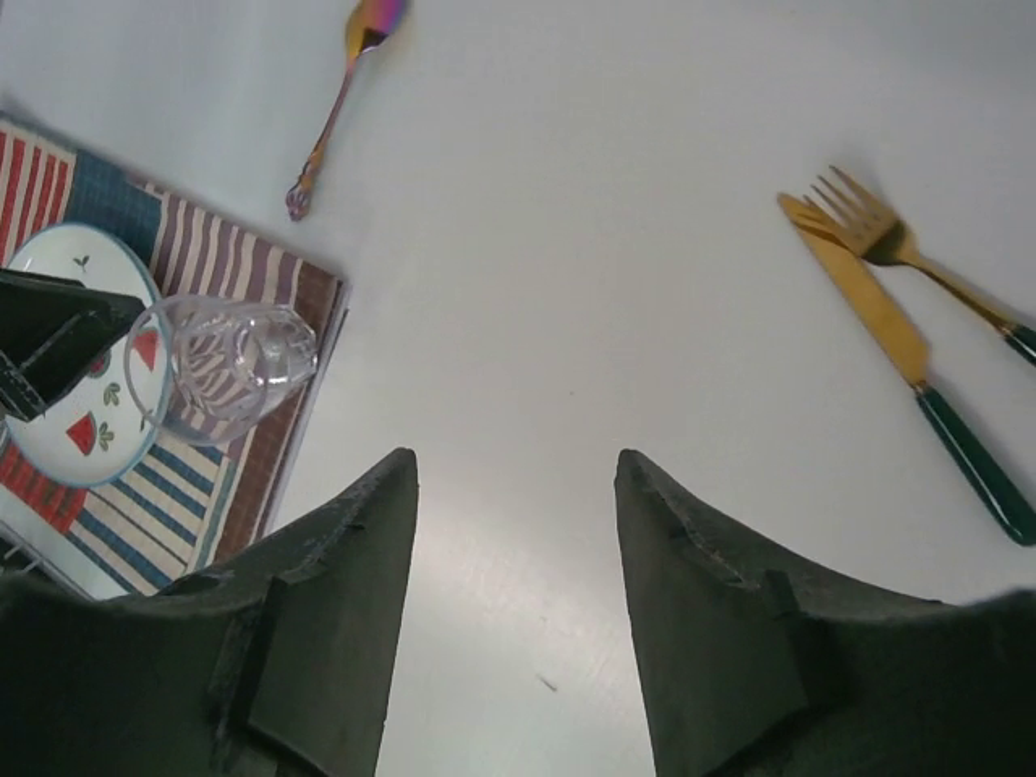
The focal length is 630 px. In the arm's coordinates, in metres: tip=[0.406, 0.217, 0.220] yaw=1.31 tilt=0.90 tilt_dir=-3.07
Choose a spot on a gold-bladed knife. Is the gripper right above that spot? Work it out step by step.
Gold-bladed knife: at (883, 316)
Where the gripper would land: (666, 397)
Error right in the image ≈ 0.104 m
Error up in the image ≈ 0.042 m
Image right, in the arm's axes = (cos(yaw), sin(yaw)) = (cos(1.31), sin(1.31)) = (0.258, 0.966)
Image up, in the arm's axes = (-sin(yaw), cos(yaw)) = (-0.966, 0.258)
Move = error right × image right + error up × image up = 0.104 × (0.258, 0.966) + 0.042 × (-0.966, 0.258) = (-0.014, 0.111) m
Goal = tip + move = (0.406, 0.217) + (-0.014, 0.111) = (0.392, 0.328) m
Distance to move = √((-0.014)² + 0.111²) = 0.112 m
Lined up (within 0.02 m)? 0.112 ≥ 0.02, so no
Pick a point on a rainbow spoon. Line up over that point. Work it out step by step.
Rainbow spoon: at (373, 33)
Where the gripper would land: (666, 397)
Error right in the image ≈ -0.183 m
Error up in the image ≈ 0.225 m
Image right, in the arm's axes = (cos(yaw), sin(yaw)) = (cos(1.31), sin(1.31)) = (0.258, 0.966)
Image up, in the arm's axes = (-sin(yaw), cos(yaw)) = (-0.966, 0.258)
Move = error right × image right + error up × image up = -0.183 × (0.258, 0.966) + 0.225 × (-0.966, 0.258) = (-0.265, -0.119) m
Goal = tip + move = (0.406, 0.217) + (-0.265, -0.119) = (0.141, 0.098) m
Distance to move = √((-0.265)² + (-0.119)²) = 0.290 m
Already lined up (within 0.02 m)? 0.290 ≥ 0.02, so no
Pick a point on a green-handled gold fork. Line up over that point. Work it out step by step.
Green-handled gold fork: at (871, 230)
Where the gripper would land: (666, 397)
Error right in the image ≈ 0.098 m
Error up in the image ≈ 0.083 m
Image right, in the arm's axes = (cos(yaw), sin(yaw)) = (cos(1.31), sin(1.31)) = (0.258, 0.966)
Image up, in the arm's axes = (-sin(yaw), cos(yaw)) = (-0.966, 0.258)
Move = error right × image right + error up × image up = 0.098 × (0.258, 0.966) + 0.083 × (-0.966, 0.258) = (-0.055, 0.116) m
Goal = tip + move = (0.406, 0.217) + (-0.055, 0.116) = (0.351, 0.333) m
Distance to move = √((-0.055)² + 0.116²) = 0.128 m
Already lined up (within 0.02 m)? 0.128 ≥ 0.02, so no
